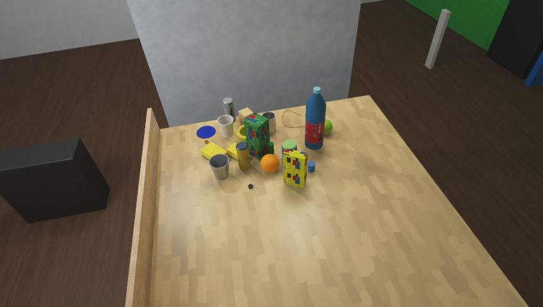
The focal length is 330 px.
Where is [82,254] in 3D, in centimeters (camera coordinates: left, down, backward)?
(116.2, 61.9, -201.8)

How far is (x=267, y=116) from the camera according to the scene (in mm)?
1634

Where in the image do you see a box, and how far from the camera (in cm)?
(257, 135), 141.7 cm

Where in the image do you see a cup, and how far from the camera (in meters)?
[226, 128], 1.593 meters

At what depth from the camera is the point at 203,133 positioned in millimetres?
1675

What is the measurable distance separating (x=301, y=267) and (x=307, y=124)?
62.8 cm

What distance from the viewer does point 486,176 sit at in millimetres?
2310

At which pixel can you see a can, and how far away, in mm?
[243,155], 1411 mm

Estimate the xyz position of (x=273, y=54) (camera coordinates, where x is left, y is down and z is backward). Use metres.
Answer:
(-0.009, -0.570, -1.881)

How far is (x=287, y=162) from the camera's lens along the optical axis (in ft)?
4.32

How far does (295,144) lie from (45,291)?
5.474 feet

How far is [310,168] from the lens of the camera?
1.43 m

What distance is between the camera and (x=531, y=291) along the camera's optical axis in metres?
1.73

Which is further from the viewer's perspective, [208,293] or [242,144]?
[242,144]

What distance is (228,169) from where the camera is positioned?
1.44 meters

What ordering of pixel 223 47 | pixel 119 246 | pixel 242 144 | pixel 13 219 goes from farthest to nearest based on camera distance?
pixel 13 219 → pixel 119 246 → pixel 223 47 → pixel 242 144

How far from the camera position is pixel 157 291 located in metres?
1.10

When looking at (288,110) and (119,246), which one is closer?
(288,110)

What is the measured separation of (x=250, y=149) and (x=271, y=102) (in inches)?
26.34

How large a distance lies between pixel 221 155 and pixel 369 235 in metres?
0.69
